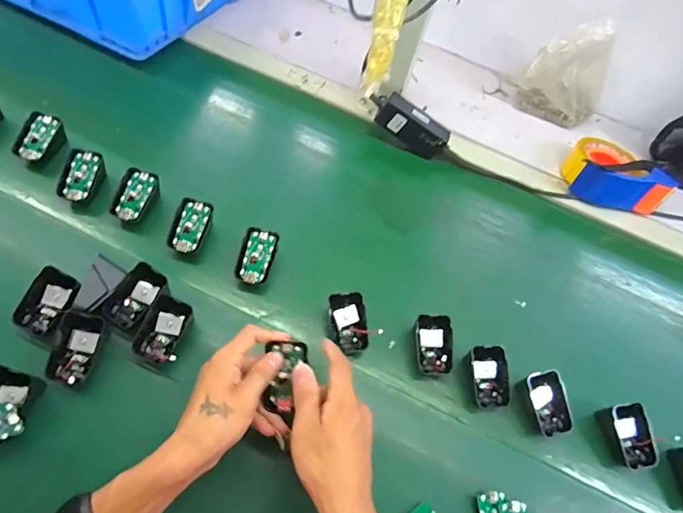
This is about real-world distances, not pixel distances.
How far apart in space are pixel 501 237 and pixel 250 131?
42.9 cm

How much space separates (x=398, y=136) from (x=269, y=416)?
46.3 cm

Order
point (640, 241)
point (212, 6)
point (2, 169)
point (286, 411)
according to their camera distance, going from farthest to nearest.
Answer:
point (212, 6) > point (640, 241) > point (2, 169) > point (286, 411)

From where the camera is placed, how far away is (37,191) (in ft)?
1.87

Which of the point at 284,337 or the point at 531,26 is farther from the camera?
the point at 531,26

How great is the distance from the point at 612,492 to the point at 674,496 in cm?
7.3

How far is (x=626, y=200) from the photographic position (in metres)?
0.68

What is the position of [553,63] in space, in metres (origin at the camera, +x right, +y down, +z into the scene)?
(0.360, -0.327, 0.718)

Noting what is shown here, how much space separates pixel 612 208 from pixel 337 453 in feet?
2.02

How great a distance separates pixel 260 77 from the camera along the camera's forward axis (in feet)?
2.41

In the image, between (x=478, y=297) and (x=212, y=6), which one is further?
(x=212, y=6)

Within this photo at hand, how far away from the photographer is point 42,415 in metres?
0.43

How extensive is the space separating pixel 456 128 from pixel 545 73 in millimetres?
170

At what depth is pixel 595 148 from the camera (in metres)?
0.71

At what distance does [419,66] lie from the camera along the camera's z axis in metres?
0.81

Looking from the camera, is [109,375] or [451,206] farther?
[451,206]

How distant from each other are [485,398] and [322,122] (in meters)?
0.49

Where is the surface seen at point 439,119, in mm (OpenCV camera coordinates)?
(177, -250, 771)

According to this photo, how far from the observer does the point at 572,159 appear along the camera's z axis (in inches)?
28.17

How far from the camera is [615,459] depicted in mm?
514

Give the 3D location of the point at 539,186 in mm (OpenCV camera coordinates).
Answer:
(339, -119, 728)

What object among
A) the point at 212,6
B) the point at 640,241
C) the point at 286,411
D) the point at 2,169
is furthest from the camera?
the point at 212,6

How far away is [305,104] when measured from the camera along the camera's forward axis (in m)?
0.72
